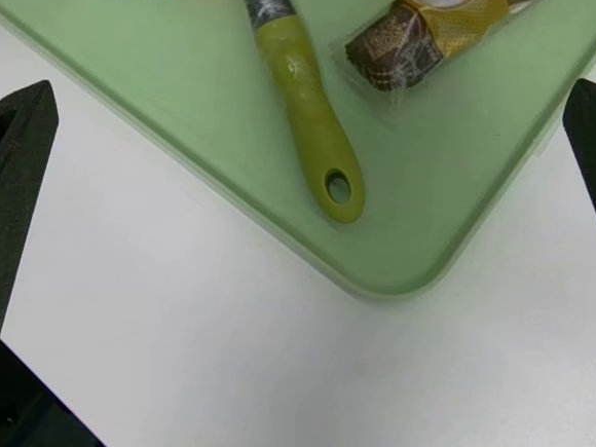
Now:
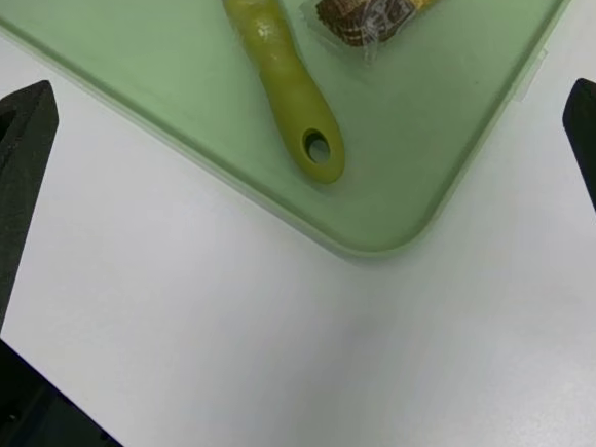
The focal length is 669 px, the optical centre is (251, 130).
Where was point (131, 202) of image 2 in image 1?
[147, 223]
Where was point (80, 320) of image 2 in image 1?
[89, 336]
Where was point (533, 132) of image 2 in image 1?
[552, 186]
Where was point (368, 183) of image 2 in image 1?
[384, 225]
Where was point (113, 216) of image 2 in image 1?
[129, 235]
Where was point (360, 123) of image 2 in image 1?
[380, 165]
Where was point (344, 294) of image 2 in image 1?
[353, 333]
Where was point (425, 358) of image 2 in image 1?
[429, 403]
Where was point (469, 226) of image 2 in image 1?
[481, 276]
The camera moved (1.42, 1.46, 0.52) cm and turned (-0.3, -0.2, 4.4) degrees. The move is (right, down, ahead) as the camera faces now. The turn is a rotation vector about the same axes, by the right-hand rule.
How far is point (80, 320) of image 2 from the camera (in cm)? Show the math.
In image 1: (89, 336)
Lens distortion: small
Corrected for the turn = (89, 336) rotated by (0.3, 0.2, -4.4) degrees = (108, 344)
Disparity in x = 108 − 80 = 28 px
Pixels from centre = 108 − 251 = -143 px
Depth = (focal length × move right − pixels from centre × move ahead) / disparity = (669 × 1.42 − (-143) × 0.52) / 28 = (949.98 − (-74.36)) / 28 = 1024.34 / 28 = 36.6 cm
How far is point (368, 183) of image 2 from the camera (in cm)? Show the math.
In image 1: (384, 225)
Lens distortion: small
Corrected for the turn = (384, 225) rotated by (0.3, 0.2, -4.4) degrees = (393, 211)
Disparity in y = 211 − 183 = 28 px
Pixels from centre = 211 − 130 = 81 px
Depth = (focal length × move down − pixels from centre × move ahead) / disparity = (669 × 1.46 − 81 × 0.52) / 28 = (976.74 − 42.12) / 28 = 934.62 / 28 = 33.4 cm
